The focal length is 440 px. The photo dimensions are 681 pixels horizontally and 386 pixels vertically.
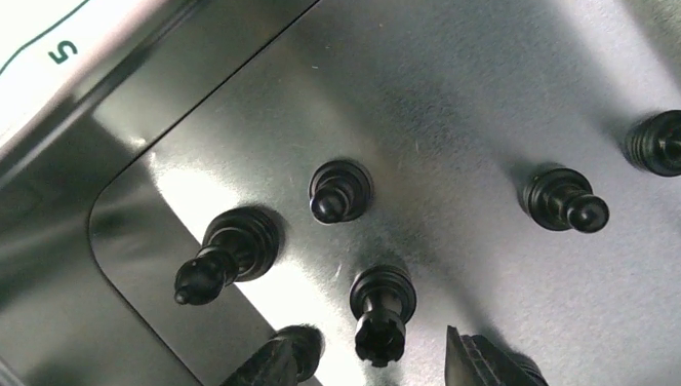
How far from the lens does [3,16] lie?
122 millimetres

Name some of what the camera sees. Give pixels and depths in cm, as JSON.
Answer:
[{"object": "black rook", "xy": [382, 312], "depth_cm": 10.2}]

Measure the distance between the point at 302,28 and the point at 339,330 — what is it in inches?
3.19

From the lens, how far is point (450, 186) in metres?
0.113

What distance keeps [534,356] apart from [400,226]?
0.053m

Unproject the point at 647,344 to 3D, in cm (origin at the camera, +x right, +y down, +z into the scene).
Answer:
(8.5, 4.2, 11.4)

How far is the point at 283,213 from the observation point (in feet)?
0.394

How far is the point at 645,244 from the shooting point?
10.9cm

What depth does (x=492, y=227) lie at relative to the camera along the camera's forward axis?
114mm

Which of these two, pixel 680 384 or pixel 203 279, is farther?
pixel 680 384

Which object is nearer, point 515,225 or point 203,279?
point 203,279

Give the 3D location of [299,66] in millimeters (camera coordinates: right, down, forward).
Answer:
(-10, -32, 113)

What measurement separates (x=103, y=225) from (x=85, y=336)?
0.030 meters

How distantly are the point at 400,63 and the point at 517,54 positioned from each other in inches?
1.13

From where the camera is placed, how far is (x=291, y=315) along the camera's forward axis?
0.409 feet

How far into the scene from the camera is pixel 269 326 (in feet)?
0.414

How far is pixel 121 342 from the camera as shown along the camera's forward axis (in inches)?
4.97
